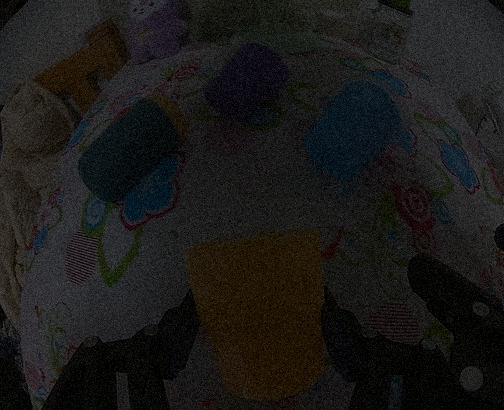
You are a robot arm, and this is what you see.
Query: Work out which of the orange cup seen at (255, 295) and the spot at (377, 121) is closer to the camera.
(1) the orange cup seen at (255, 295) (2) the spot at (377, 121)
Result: 1
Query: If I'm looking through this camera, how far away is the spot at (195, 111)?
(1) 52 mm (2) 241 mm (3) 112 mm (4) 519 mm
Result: 2
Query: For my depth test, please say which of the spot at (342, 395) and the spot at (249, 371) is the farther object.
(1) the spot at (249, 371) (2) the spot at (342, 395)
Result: 2
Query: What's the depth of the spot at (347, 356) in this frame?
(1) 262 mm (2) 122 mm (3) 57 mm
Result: 3
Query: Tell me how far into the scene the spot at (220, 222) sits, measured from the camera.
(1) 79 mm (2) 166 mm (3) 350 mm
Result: 1
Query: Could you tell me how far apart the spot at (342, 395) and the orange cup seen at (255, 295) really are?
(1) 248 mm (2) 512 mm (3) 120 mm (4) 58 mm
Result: 3
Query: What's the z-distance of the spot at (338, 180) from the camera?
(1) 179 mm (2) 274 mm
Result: 1
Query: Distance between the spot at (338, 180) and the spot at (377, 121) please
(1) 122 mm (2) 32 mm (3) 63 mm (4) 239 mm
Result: 3
